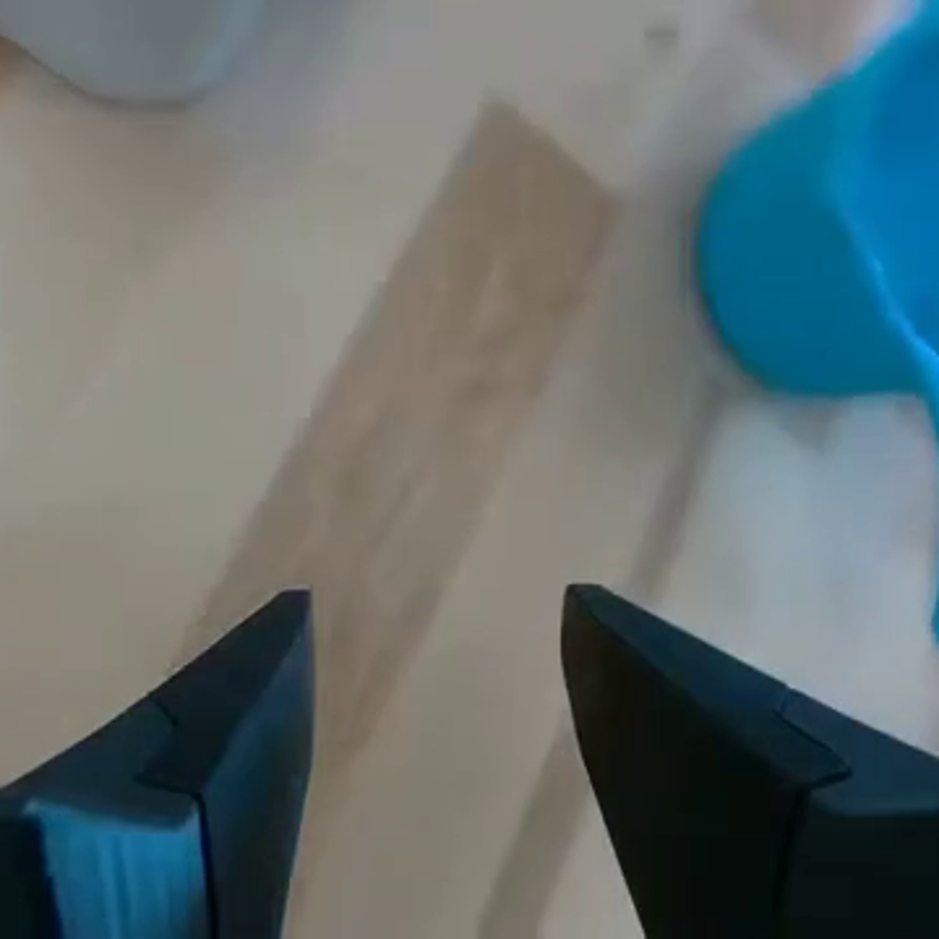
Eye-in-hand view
In the direction the gripper is pointing, how far off is the teal cup @ (914, 236)? -> Approximately 147 mm
so is the teal cup @ (914, 236) left of the tool tip or what -> No
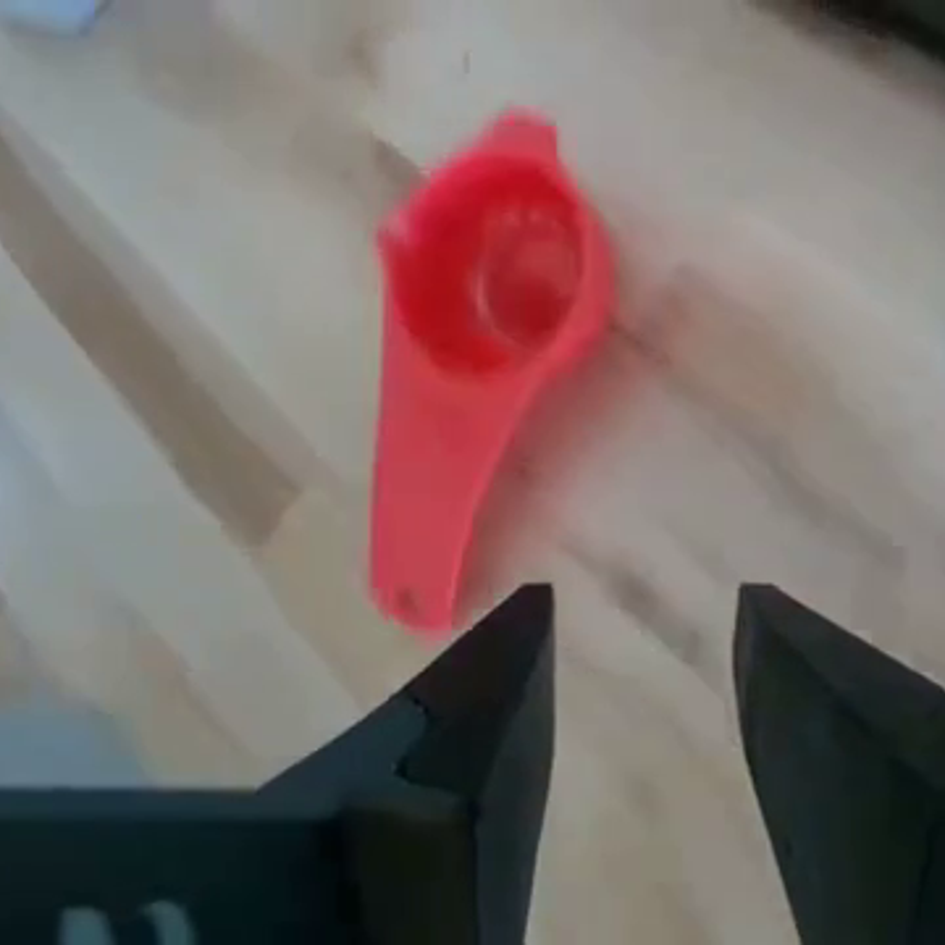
In the direction the gripper is pointing, how far off is the pink cup @ (484, 284)? -> Approximately 148 mm
so is the pink cup @ (484, 284) left of the tool tip or what -> Yes
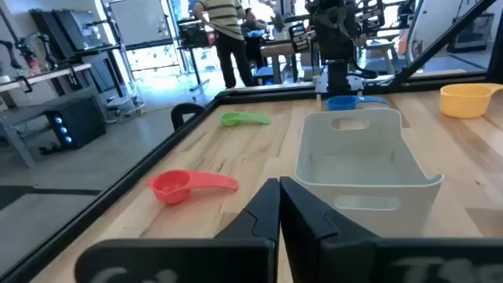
In the direction the gripper is pointing, how far off is the basket @ (365, 161)? -> Approximately 287 mm
so is the basket @ (365, 161) left of the tool tip or what -> No
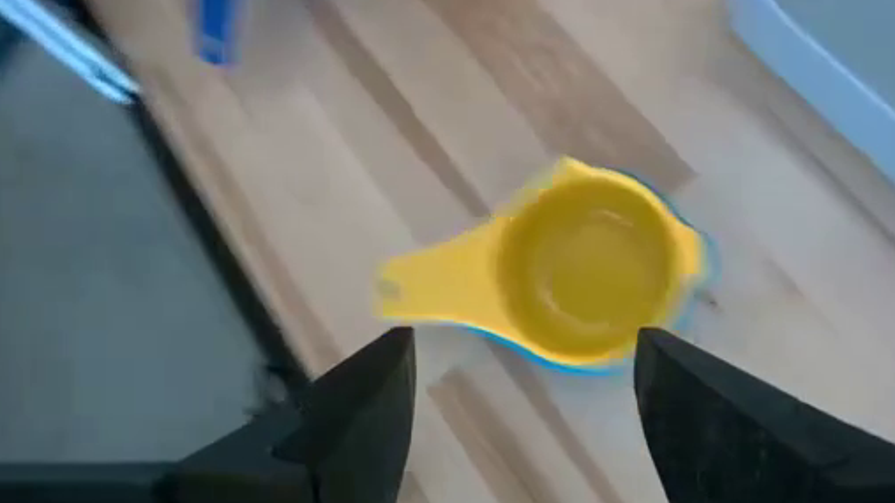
In the direction the gripper is pointing, how far off is the yellow cup @ (590, 270)? -> Approximately 146 mm
so is the yellow cup @ (590, 270) left of the tool tip or what -> No
